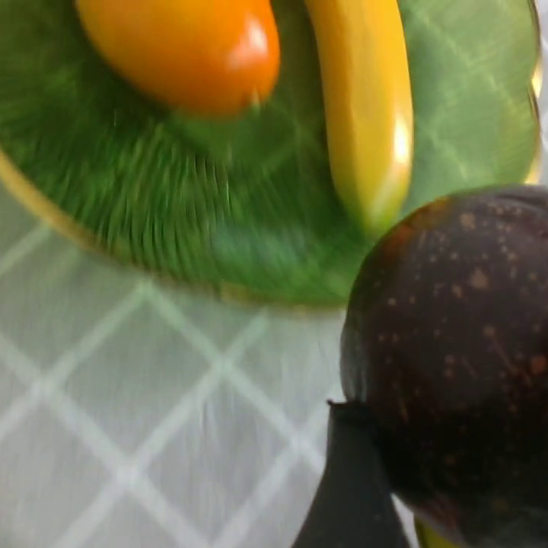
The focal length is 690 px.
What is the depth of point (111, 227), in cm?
24.8
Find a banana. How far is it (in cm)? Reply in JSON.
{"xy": [362, 54], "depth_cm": 28.5}
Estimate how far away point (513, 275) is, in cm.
9.7
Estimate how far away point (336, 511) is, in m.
0.08
